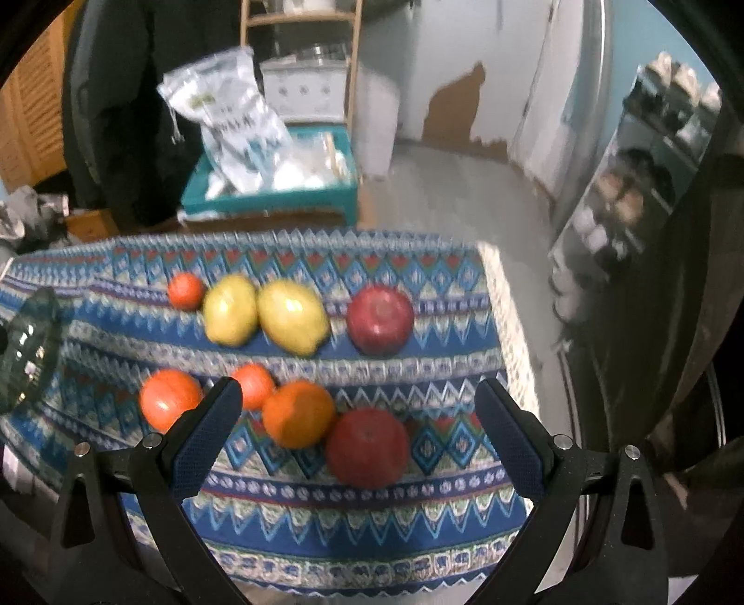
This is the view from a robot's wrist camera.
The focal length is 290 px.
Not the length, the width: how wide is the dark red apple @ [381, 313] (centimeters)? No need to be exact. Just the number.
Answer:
6
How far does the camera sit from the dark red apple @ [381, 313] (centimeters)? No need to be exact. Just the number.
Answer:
27
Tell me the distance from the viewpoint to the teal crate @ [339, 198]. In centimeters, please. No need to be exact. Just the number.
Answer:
51
